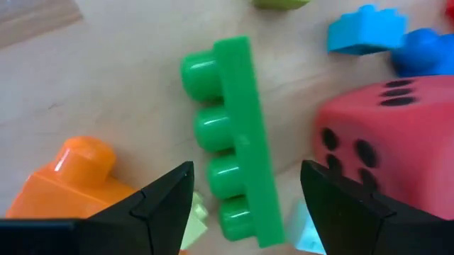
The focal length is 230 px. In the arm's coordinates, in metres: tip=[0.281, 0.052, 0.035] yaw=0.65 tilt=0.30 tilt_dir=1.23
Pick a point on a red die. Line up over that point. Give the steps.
Red die: at (386, 142)
Spot straight below the gripper: (239, 158)
Error right in the image ≈ 0.064 m
Error up in the image ≈ 0.013 m
Image right, in the arm's axes = (cos(yaw), sin(yaw)) = (cos(0.65), sin(0.65)) = (0.796, 0.605)
Image up, in the arm's axes = (-sin(yaw), cos(yaw)) = (-0.605, 0.796)
Move = error right * image right + error up * image up = 0.064 * (0.796, 0.605) + 0.013 * (-0.605, 0.796) = (0.043, 0.049) m
New position = tip + move = (0.281, 0.052) + (0.043, 0.049) = (0.324, 0.101) m
Length of the move = sqrt(0.043^2 + 0.049^2) = 0.065 m
Lined up to begin with (within 0.02 m)? 0.065 >= 0.02, so no
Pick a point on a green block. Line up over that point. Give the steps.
Green block: at (235, 142)
Spot straight below the gripper: (239, 158)
Error right in the image ≈ -0.002 m
Error up in the image ≈ 0.009 m
Image right, in the arm's axes = (cos(yaw), sin(yaw)) = (cos(0.65), sin(0.65)) = (0.796, 0.605)
Image up, in the arm's axes = (-sin(yaw), cos(yaw)) = (-0.605, 0.796)
Move = error right * image right + error up * image up = -0.002 * (0.796, 0.605) + 0.009 * (-0.605, 0.796) = (-0.007, 0.006) m
New position = tip + move = (0.281, 0.052) + (-0.007, 0.006) = (0.274, 0.058) m
Length of the move = sqrt((-0.007)^2 + 0.006^2) = 0.009 m
Lined up to begin with (within 0.02 m)? 0.009 < 0.02, so yes
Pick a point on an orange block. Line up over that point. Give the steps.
Orange block: at (67, 176)
Spot straight below the gripper: (239, 158)
Error right in the image ≈ -0.086 m
Error up in the image ≈ -0.005 m
Image right, in the arm's axes = (cos(yaw), sin(yaw)) = (cos(0.65), sin(0.65)) = (0.796, 0.605)
Image up, in the arm's axes = (-sin(yaw), cos(yaw)) = (-0.605, 0.796)
Move = error right * image right + error up * image up = -0.086 * (0.796, 0.605) + (-0.005) * (-0.605, 0.796) = (-0.065, -0.056) m
New position = tip + move = (0.281, 0.052) + (-0.065, -0.056) = (0.216, -0.004) m
Length of the move = sqrt((-0.065)^2 + (-0.056)^2) = 0.086 m
Lined up to begin with (within 0.02 m)? 0.086 >= 0.02, so no
